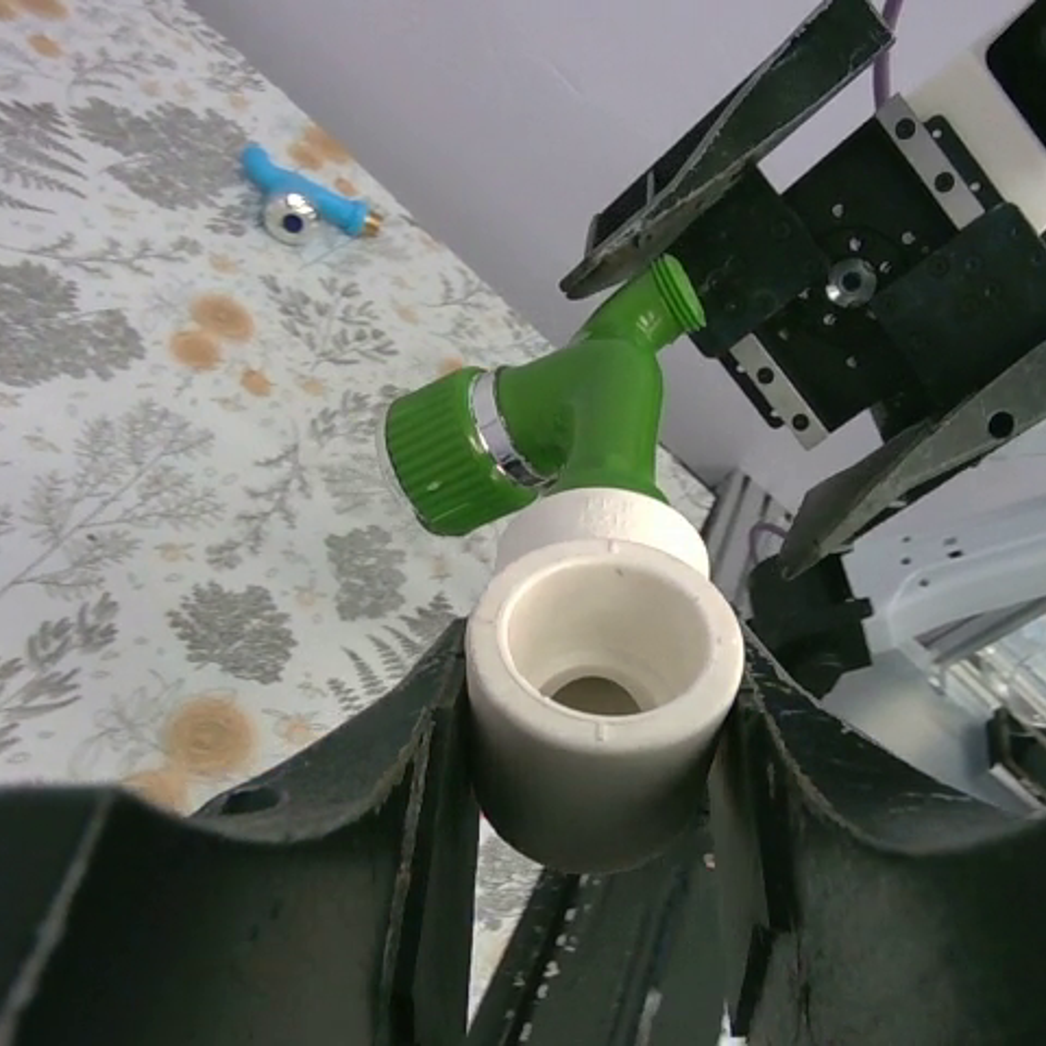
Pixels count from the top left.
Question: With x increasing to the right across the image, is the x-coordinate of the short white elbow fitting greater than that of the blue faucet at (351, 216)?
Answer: yes

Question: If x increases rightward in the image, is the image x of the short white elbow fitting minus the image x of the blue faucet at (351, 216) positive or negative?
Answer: positive

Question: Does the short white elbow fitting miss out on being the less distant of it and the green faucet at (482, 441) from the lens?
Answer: no

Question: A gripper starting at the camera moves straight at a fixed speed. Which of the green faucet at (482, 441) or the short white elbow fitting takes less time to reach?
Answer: the short white elbow fitting

